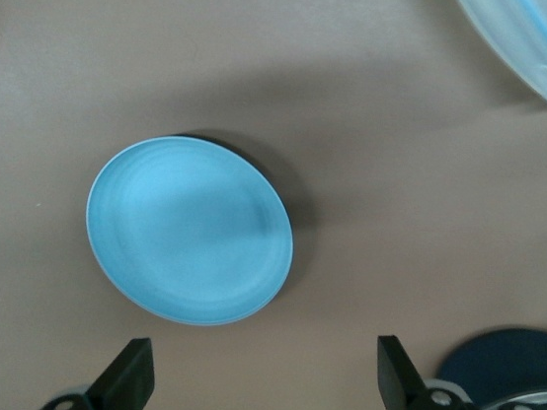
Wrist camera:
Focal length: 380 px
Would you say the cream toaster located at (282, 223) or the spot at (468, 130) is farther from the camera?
The camera can't see the cream toaster from here.
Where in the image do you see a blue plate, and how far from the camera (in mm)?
(189, 231), 387 mm
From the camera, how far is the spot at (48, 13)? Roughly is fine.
Roughly 326 mm
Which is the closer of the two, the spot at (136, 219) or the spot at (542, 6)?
The spot at (542, 6)
